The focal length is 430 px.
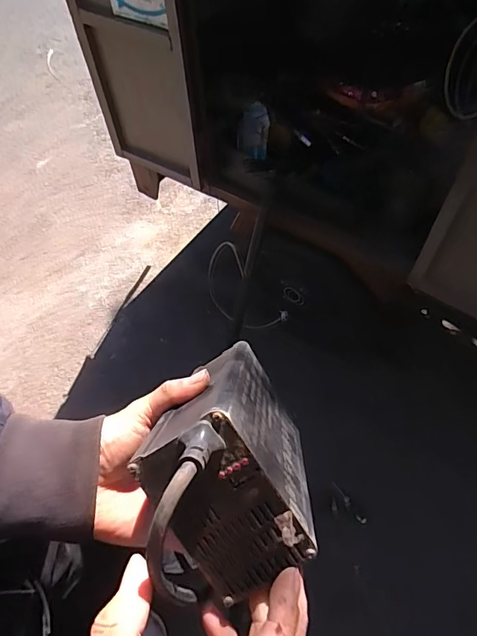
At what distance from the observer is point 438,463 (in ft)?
4.73

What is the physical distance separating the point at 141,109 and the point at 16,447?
1.05 m

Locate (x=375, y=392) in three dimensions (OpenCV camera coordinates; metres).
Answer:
(0.514, 0.279, 1.581)

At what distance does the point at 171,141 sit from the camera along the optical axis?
1189 mm

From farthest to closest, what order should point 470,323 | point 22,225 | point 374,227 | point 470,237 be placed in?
point 22,225, point 470,323, point 374,227, point 470,237

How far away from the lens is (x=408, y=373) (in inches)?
60.58

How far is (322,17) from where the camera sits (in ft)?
4.18

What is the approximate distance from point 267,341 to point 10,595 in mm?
1325

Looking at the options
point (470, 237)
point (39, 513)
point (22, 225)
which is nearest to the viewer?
point (39, 513)

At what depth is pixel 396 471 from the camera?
1.48 metres

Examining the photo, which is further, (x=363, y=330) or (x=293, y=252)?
(x=363, y=330)

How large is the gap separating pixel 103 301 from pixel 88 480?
1.39 m

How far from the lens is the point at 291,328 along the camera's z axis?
161.8 centimetres

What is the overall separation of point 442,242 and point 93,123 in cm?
184.0

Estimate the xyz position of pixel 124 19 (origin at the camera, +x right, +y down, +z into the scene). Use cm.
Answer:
(-25.0, -65.7, 96.5)

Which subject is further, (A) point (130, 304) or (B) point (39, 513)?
(A) point (130, 304)

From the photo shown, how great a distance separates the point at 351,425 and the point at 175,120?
1.17 m

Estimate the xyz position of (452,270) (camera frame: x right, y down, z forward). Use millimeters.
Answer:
(465, -102, 919)

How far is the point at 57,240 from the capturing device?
175.2 cm

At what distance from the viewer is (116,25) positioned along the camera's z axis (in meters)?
0.98

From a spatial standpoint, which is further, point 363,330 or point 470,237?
point 363,330

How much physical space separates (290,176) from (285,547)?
3.360ft

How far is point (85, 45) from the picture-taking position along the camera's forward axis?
1.07 m
